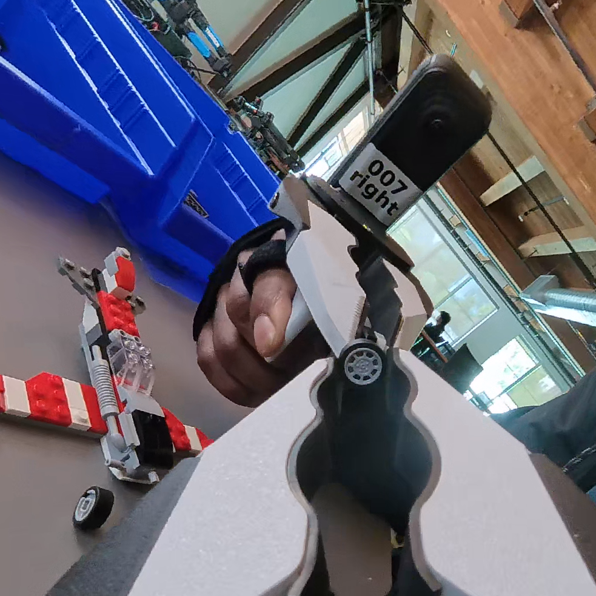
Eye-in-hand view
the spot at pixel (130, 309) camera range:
263 mm.
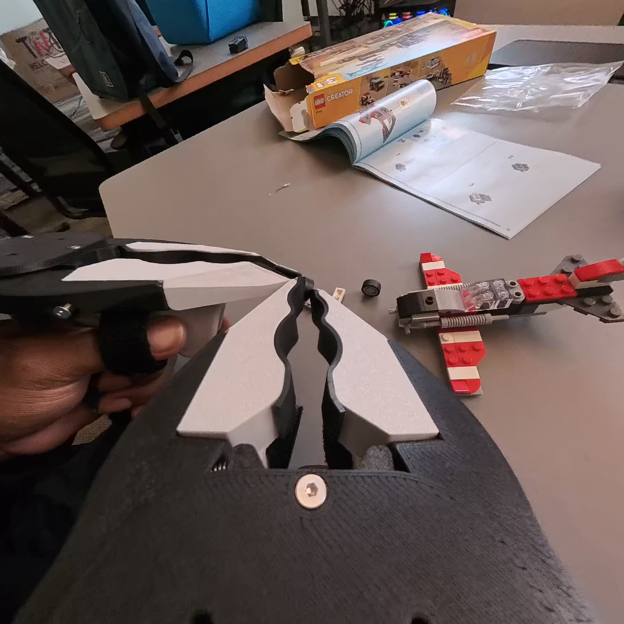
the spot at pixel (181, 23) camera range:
1039 mm.
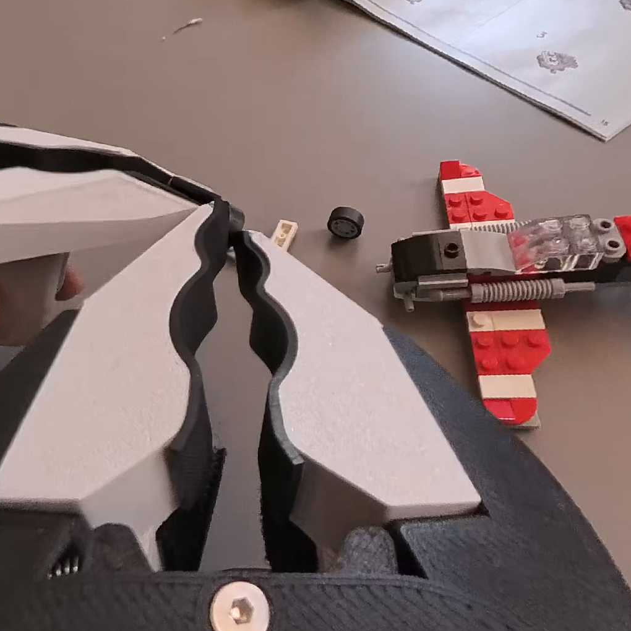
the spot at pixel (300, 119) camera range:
254 mm.
